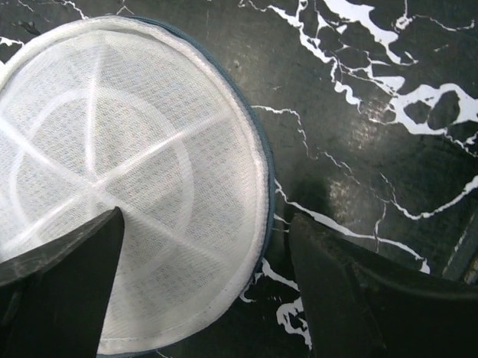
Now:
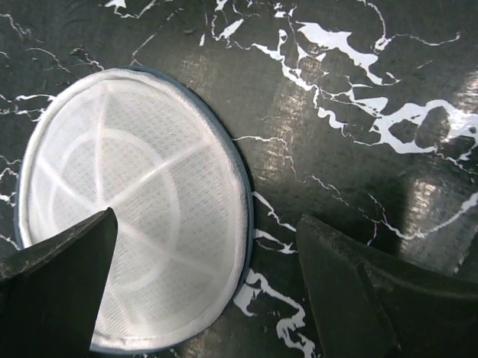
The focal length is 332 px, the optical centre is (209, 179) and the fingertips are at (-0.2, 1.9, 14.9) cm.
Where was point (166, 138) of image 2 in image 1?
[179, 105]
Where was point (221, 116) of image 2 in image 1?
[231, 82]
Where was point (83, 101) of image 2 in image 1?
[69, 51]
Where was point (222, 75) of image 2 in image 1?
[232, 36]
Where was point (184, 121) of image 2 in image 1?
[203, 87]
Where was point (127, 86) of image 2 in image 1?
[132, 40]
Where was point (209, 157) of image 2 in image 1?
[231, 132]
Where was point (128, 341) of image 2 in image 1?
[108, 344]
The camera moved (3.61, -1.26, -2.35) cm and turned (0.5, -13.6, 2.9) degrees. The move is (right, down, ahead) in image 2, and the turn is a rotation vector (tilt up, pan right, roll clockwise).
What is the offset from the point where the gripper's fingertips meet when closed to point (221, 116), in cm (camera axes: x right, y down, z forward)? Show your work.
Match in image 1: (231, 82)
Lens distortion: small
Without the rotation = (231, 82) rotated by (-0.5, 13.6, -2.9) degrees = (308, 78)
Parallax in x = 308 - 221 = 87 px
Pixels from centre = 308 - 209 = 99 px
Depth = (focal length * move right - pixels from centre * move ahead) / parallax = (332 * 3.61 - 99 * (-2.35)) / 87 = (1198.52 - (-232.65)) / 87 = 1431.17 / 87 = 16.5 cm
Right of the camera = (x - centre x) * depth / focal length = (221 - 209) * 16.5 / 332 = 0.6 cm
Down from the camera = (y - centre y) * depth / focal length = (116 - 179) * 16.5 / 332 = -3.1 cm
From the fingertips = (right, down, depth) - fingertips = (0.6, -3.1, 16.5) - (-0.2, 1.9, 14.9) = (0.8, -5.0, 1.6) cm
Is that point where the fingertips would close? no
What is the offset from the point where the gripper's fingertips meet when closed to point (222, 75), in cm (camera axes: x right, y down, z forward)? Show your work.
Match in image 1: (232, 36)
Lens distortion: small
Without the rotation = (232, 36) rotated by (-0.5, 13.6, -2.9) degrees = (306, 30)
Parallax in x = 306 - 222 = 84 px
Pixels from centre = 306 - 209 = 97 px
Depth = (focal length * move right - pixels from centre * move ahead) / parallax = (332 * 3.61 - 97 * (-2.35)) / 84 = (1198.52 - (-227.95)) / 84 = 1426.47 / 84 = 17.0 cm
Right of the camera = (x - centre x) * depth / focal length = (222 - 209) * 17.0 / 332 = 0.7 cm
Down from the camera = (y - centre y) * depth / focal length = (75 - 179) * 17.0 / 332 = -5.3 cm
From the fingertips = (right, down, depth) - fingertips = (0.7, -5.3, 17.0) - (-0.2, 1.9, 14.9) = (0.9, -7.2, 2.1) cm
Is that point where the fingertips would close? no
